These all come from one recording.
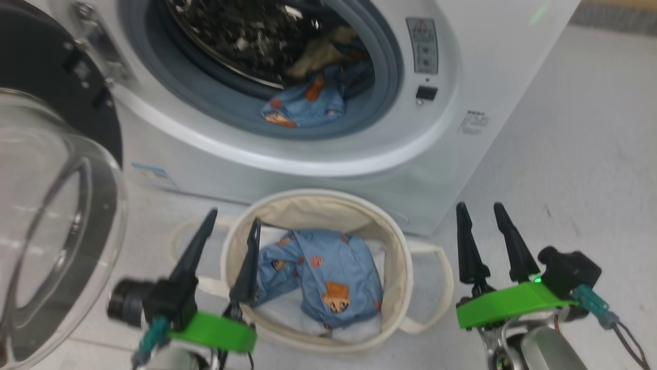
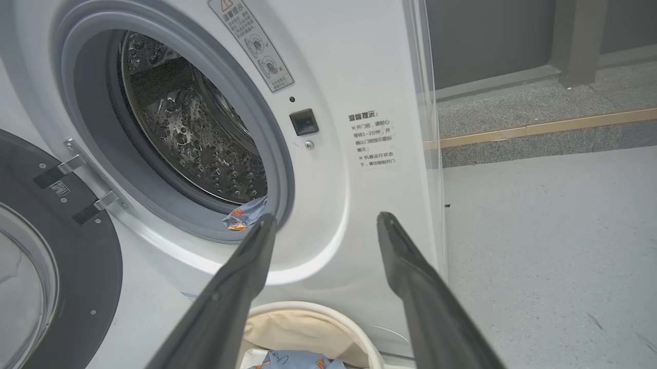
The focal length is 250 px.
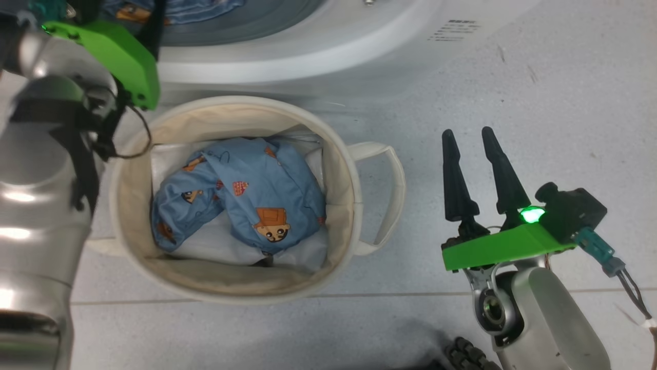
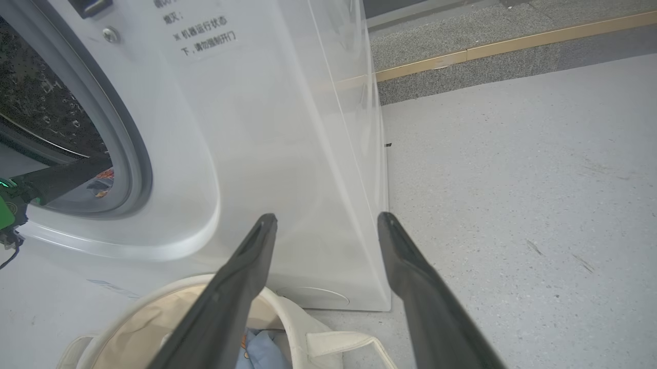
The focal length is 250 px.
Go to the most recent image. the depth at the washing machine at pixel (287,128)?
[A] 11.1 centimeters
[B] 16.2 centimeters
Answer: B
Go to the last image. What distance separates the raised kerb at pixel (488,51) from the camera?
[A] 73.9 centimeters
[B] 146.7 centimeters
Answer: A
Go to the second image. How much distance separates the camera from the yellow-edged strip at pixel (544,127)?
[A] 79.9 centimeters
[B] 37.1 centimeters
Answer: A
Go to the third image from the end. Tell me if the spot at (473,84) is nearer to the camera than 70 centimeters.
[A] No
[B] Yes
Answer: A
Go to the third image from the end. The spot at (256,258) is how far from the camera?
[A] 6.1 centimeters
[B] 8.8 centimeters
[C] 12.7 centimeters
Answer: B
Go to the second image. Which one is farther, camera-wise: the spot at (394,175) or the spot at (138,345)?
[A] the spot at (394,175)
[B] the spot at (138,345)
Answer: B
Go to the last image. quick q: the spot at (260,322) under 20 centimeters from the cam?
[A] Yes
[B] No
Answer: B
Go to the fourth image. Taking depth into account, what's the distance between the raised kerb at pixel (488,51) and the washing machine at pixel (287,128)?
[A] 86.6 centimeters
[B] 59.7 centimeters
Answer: A
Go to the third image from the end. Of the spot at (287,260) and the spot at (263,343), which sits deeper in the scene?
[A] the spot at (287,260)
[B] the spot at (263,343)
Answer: B
